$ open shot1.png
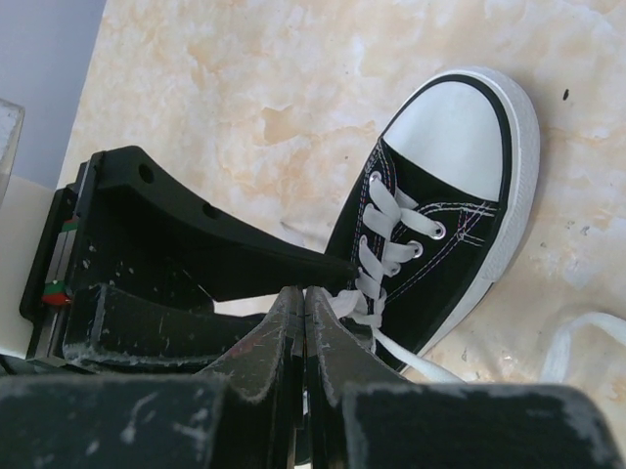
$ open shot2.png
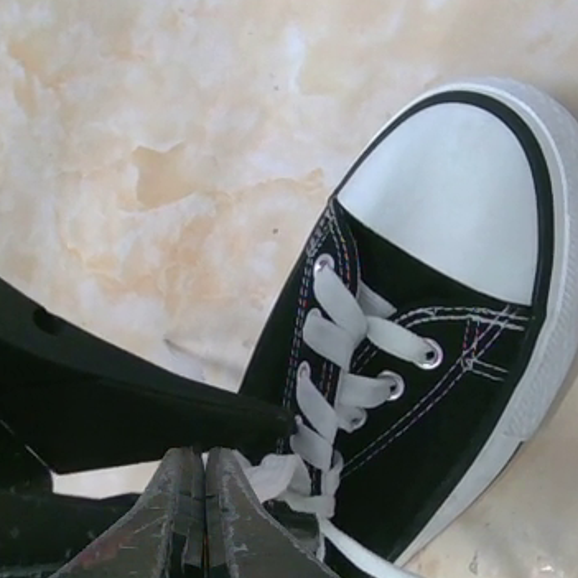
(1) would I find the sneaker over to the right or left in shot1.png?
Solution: right
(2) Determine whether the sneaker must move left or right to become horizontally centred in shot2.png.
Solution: left
